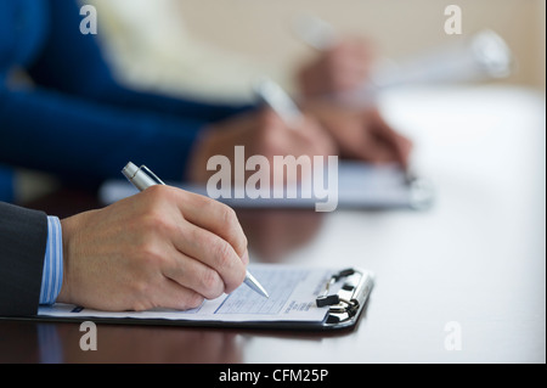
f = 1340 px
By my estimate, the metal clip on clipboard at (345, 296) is 103 centimetres from the camera.
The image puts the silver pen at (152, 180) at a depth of 102 centimetres.
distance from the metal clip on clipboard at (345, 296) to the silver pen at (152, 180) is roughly 17 centimetres
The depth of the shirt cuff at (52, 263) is 100 centimetres.
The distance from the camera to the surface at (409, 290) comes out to 110 centimetres.
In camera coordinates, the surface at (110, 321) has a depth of 98 centimetres.
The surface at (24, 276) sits 99 centimetres from the camera.
